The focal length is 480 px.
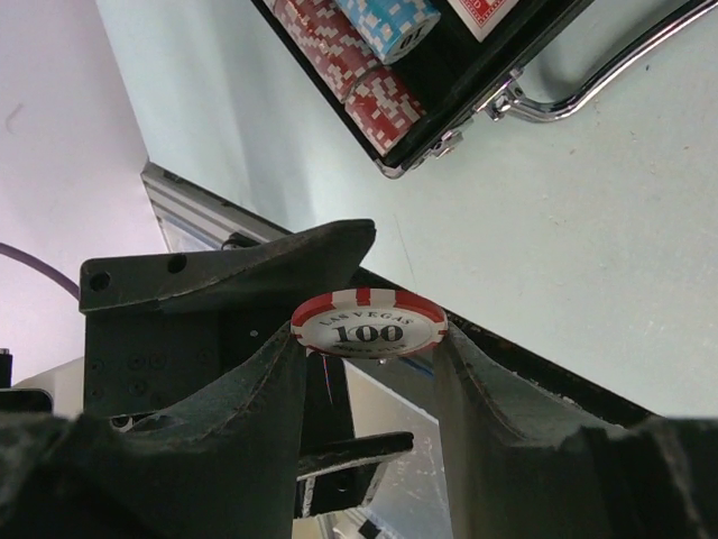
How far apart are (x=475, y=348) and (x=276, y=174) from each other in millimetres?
382

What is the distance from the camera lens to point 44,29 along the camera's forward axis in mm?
542

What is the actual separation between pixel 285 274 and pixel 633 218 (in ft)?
0.64

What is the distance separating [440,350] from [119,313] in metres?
0.13

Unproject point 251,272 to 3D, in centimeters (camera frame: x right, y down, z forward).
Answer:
(-3.6, 0.1, 16.6)

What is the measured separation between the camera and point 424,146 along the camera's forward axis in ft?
0.92

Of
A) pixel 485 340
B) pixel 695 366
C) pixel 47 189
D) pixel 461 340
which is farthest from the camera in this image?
pixel 47 189

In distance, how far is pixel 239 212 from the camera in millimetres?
564

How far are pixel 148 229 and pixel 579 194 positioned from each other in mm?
647

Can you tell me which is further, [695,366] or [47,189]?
[47,189]

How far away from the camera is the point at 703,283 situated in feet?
0.81

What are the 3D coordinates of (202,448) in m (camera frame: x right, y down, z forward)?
(-0.020, 0.023, 0.061)

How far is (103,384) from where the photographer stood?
7.33 inches

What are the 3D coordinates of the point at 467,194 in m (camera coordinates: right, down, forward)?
(0.073, -0.050, 0.323)

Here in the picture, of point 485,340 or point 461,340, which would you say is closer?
point 461,340

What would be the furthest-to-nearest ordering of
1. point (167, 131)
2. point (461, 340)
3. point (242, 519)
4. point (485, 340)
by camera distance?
1. point (167, 131)
2. point (485, 340)
3. point (461, 340)
4. point (242, 519)

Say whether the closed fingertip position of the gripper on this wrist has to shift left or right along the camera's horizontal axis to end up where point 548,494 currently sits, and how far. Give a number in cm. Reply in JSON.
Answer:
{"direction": "right", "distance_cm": 1.8}

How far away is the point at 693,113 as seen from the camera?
212 mm

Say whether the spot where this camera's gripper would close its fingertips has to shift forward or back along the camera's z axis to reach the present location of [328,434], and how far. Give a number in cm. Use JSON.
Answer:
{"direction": "forward", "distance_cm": 4.6}

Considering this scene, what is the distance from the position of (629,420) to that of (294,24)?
1.109 feet

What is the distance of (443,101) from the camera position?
0.26 meters

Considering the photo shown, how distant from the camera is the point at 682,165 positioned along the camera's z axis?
225 mm

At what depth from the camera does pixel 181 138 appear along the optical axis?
0.56m

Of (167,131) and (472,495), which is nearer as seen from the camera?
(472,495)

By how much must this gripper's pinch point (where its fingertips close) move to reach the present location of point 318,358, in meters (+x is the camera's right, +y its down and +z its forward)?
(-0.021, 0.019, 0.054)

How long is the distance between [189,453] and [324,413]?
0.14m

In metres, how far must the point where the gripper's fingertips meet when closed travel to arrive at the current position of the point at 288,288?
0.05
